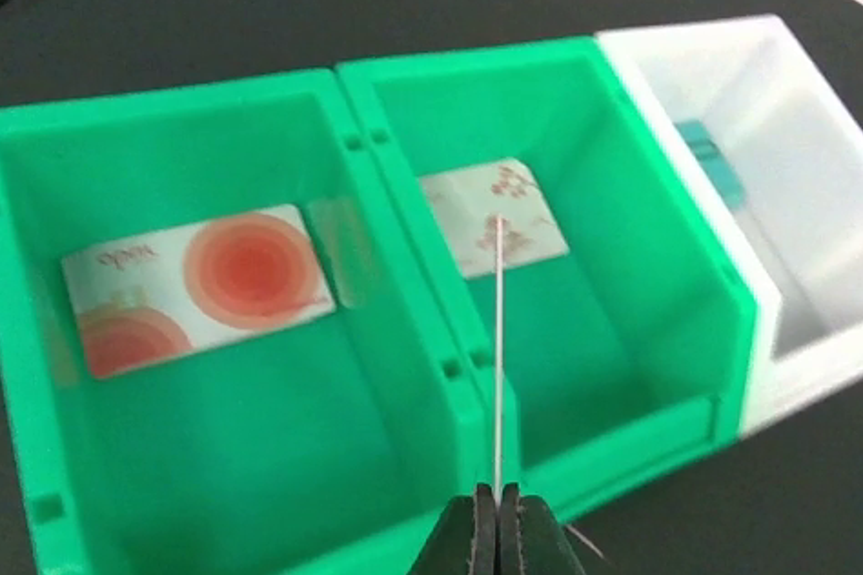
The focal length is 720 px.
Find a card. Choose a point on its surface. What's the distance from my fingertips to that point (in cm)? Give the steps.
Where the fingertips would meet: at (497, 532), depth ~ 9.6 cm
Card: at (170, 293), depth ~ 27.9 cm
Ahead = object depth - fingertip depth = 27.9 - 9.6 = 18.3 cm
Right of the fingertips ~ -12.7 cm
Down from the fingertips ~ -3.0 cm
Total distance = sqrt(ahead**2 + right**2 + down**2) = sqrt(18.3**2 + (-12.7)**2 + (-3.0)**2) = 22.5 cm
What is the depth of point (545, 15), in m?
0.429
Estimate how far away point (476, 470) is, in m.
0.223
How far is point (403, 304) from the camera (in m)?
0.227
